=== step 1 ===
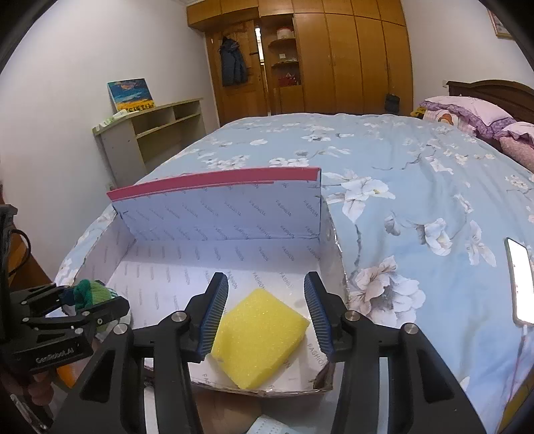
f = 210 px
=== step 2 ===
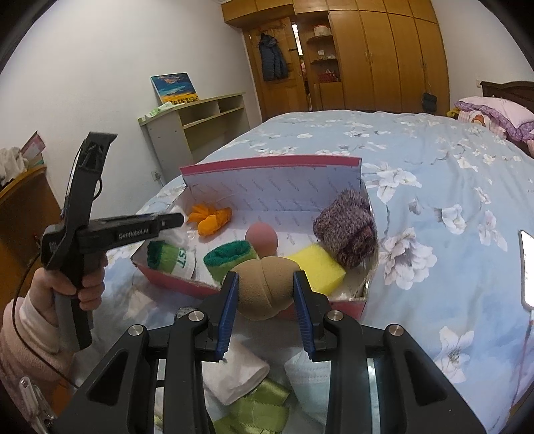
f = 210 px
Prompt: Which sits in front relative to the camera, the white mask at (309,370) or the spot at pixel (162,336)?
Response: The spot at pixel (162,336) is in front.

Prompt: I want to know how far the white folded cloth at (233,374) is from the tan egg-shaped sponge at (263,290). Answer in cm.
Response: 8.0 cm or so.

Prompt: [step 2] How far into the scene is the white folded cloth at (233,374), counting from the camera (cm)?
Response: Somewhere near 12.5 cm.

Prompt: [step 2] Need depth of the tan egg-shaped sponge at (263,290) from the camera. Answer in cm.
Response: I'd estimate 11.2 cm.

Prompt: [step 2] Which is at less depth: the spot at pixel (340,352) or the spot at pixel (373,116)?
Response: The spot at pixel (340,352) is the nearer one.

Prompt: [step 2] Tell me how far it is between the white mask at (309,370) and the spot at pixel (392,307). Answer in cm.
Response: Roughly 9.8 cm.

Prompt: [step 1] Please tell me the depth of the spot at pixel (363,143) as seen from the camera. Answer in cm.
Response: Approximately 53.8 cm.

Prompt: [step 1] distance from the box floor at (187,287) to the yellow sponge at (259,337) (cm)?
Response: Roughly 10.3 cm.

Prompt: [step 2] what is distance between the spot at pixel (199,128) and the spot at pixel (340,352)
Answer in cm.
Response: I'd say 216.8 cm.

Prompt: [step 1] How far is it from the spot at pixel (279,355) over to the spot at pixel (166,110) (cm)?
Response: It's about 186.1 cm.

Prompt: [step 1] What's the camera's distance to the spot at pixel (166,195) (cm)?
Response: Looks like 21.1 cm.

